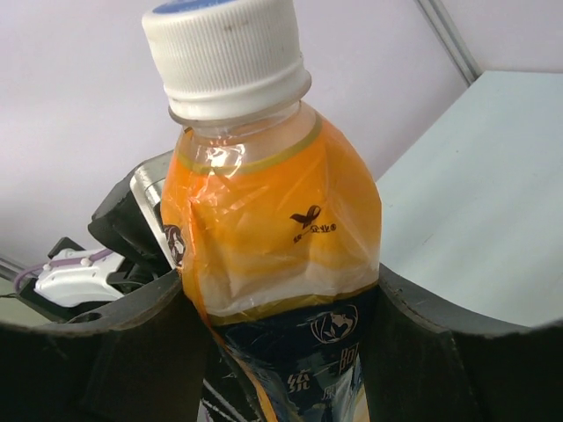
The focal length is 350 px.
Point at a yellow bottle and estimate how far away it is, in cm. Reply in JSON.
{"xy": [270, 207], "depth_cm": 7.9}
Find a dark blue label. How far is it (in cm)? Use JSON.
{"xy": [300, 352], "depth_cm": 9.5}
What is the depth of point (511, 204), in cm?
53.3
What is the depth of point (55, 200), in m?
0.720
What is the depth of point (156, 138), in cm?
72.1
